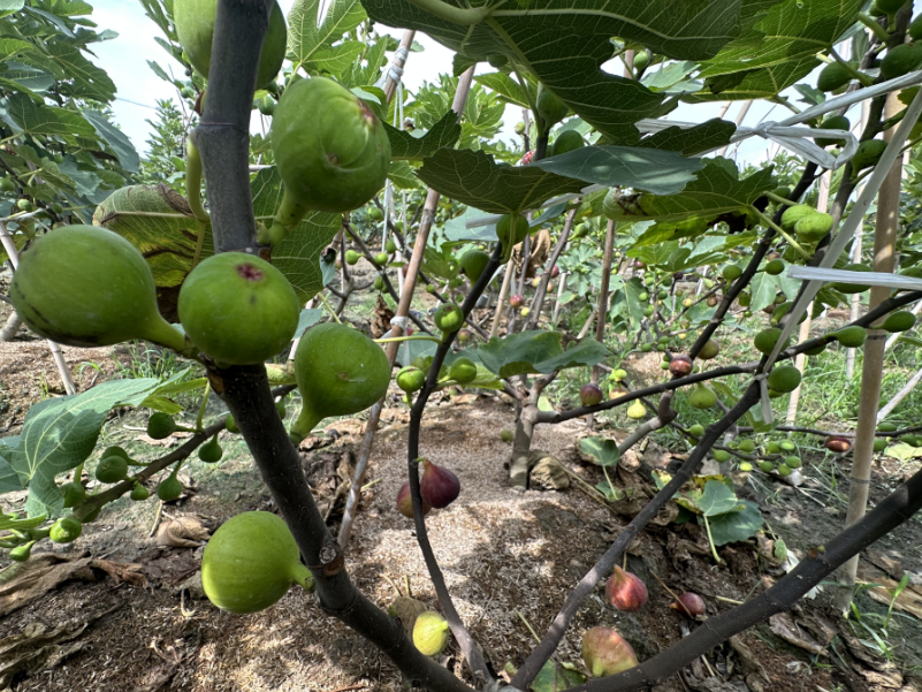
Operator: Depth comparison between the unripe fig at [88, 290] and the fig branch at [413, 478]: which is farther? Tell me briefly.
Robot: The fig branch is the more distant one.
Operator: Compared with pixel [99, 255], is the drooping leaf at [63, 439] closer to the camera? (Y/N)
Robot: N.
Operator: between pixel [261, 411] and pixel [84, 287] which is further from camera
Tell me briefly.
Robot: Looks like pixel [261, 411].
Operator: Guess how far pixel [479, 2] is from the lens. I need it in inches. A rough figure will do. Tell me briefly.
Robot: 10 inches from the camera.
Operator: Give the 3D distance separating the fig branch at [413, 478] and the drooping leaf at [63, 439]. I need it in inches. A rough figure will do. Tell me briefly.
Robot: My estimate is 11 inches.
